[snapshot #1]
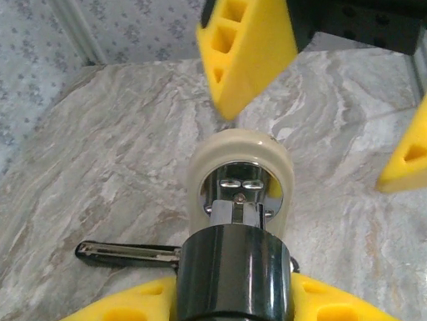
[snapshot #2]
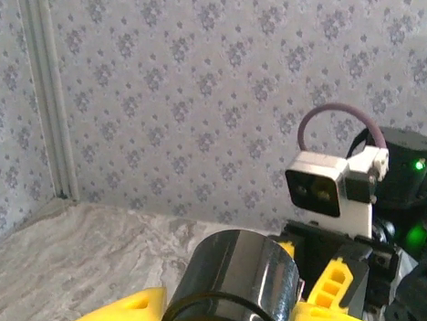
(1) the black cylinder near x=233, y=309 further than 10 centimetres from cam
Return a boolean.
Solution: false
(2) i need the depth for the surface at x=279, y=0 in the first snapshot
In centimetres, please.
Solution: 13.8 centimetres
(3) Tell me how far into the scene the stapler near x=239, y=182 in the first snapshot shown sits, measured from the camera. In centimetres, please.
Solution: 9.8 centimetres
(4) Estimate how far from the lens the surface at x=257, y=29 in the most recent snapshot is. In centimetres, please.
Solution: 69.0 centimetres
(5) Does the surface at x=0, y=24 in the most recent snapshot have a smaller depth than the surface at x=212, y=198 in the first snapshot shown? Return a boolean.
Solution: false
